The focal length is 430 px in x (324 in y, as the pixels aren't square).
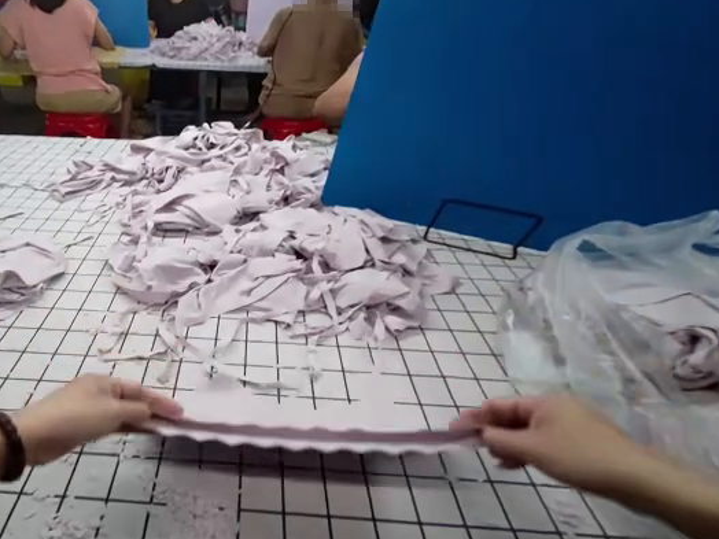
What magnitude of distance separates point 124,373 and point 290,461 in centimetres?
21.4

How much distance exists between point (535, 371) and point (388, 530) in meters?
0.289

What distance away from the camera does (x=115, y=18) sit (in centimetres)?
205.1

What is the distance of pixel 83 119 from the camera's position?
193.7cm

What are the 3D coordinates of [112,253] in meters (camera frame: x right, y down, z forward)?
(-0.366, -0.035, 0.579)

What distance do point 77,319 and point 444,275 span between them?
0.557 m

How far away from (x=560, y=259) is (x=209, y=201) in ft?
1.702

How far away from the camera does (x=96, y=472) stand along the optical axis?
0.332 metres

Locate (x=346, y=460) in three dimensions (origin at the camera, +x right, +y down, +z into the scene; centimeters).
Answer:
(-1.4, 24.5, 42.8)

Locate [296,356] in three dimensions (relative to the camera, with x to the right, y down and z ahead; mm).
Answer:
(-76, 141, 525)

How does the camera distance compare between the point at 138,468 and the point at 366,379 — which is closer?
the point at 138,468

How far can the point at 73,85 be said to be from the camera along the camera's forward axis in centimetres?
169.0

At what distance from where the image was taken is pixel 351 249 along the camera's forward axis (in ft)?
2.116

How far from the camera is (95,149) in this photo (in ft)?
3.166

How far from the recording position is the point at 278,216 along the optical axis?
28.89 inches

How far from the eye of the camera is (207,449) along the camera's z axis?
1.278ft

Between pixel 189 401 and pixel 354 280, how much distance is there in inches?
12.13

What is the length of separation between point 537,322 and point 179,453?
0.479m

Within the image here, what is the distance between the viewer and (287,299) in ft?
1.950
